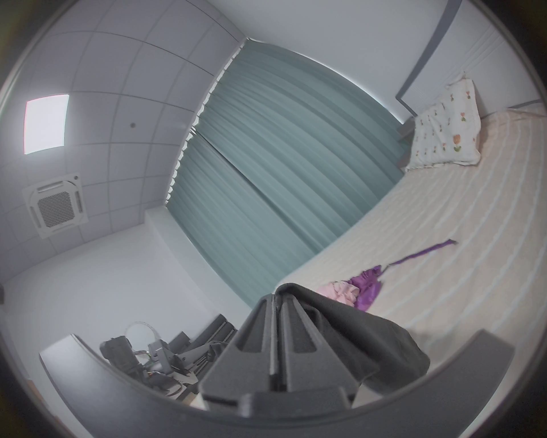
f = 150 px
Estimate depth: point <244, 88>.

1473 millimeters.

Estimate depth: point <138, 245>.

2169 millimeters.

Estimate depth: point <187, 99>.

1513 millimeters.

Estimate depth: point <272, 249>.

1899 millimeters.

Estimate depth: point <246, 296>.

2390 millimeters.

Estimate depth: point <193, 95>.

1533 millimeters.

